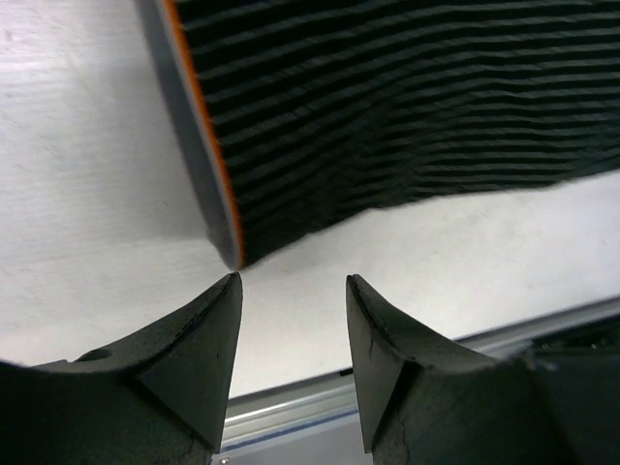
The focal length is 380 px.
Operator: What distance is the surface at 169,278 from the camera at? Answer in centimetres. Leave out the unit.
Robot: 17.1
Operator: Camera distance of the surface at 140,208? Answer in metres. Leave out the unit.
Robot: 0.141
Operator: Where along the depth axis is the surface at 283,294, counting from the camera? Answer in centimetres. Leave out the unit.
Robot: 20.4
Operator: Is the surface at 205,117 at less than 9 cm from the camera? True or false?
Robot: False.
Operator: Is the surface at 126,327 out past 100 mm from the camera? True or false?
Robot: True.
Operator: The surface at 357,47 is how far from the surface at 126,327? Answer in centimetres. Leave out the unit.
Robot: 16.3
